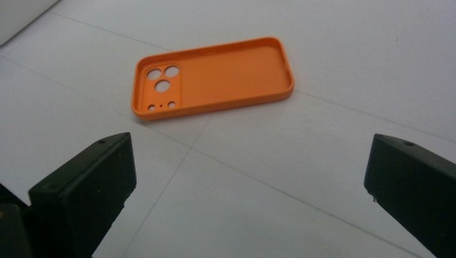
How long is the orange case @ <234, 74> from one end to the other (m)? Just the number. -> 0.159
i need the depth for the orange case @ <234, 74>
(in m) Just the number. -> 0.237
